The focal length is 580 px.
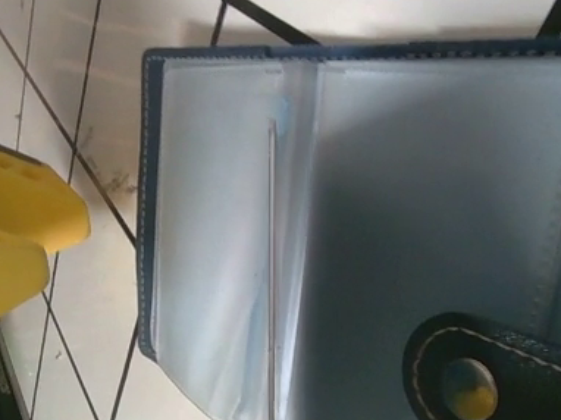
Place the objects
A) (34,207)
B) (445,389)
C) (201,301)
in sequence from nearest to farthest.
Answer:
(445,389)
(201,301)
(34,207)

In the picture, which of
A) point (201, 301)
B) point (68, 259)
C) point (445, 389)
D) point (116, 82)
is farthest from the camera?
point (68, 259)

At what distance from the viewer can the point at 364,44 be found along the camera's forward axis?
131mm

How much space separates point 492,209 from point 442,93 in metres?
0.02

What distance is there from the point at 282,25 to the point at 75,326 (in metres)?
0.20

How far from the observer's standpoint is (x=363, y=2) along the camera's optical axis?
0.430ft

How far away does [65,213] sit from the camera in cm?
21.7

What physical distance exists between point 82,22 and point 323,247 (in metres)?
0.20

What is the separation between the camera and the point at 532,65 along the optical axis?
0.300 feet

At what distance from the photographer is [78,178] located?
0.910 ft

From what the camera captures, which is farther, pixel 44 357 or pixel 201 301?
pixel 44 357

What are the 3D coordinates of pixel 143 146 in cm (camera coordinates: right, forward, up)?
(-4.4, 18.7, 2.0)

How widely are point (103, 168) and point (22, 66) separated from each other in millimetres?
147

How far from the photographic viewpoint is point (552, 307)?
89mm

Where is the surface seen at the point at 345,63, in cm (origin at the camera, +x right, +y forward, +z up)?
(1.3, 12.4, 3.0)

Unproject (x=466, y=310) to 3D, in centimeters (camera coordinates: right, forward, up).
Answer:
(3.2, 9.9, -1.7)

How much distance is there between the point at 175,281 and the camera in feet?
0.59

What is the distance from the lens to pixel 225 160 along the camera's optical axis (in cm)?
15.8

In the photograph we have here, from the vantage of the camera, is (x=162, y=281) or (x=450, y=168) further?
(x=162, y=281)

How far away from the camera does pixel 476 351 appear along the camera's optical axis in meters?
0.08

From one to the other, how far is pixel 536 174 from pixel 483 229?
0.48 inches

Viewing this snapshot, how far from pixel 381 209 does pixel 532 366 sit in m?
0.05

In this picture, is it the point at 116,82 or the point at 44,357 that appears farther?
the point at 44,357
